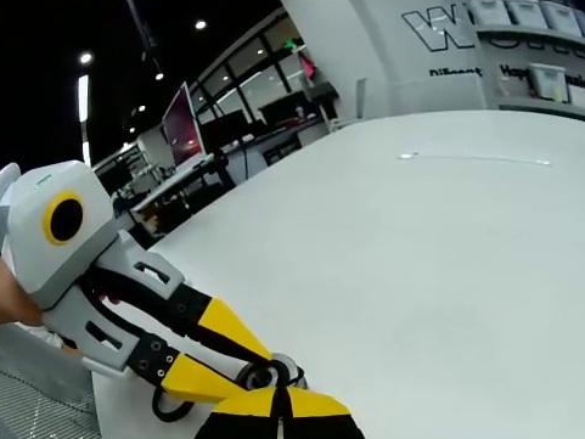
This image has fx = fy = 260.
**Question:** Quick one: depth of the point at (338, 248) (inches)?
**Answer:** It's about 9.9 inches away.

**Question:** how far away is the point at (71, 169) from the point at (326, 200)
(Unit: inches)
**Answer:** They're about 12.9 inches apart.

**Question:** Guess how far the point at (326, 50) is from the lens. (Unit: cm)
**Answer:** Maybe 196.5 centimeters.

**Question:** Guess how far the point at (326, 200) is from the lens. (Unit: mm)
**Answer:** It's about 380 millimeters away.

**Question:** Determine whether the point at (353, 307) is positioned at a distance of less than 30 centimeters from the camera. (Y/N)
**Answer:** Y

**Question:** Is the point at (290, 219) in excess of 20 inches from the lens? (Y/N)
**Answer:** N

